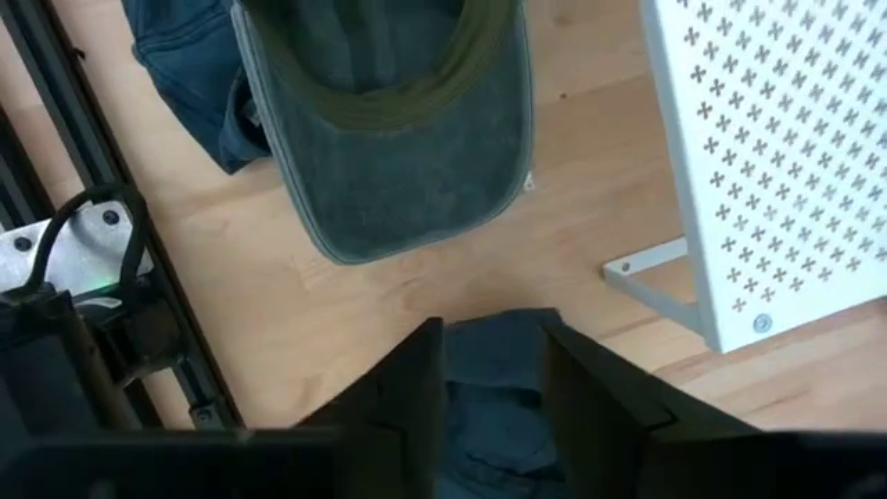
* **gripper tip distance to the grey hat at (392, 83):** 21 cm
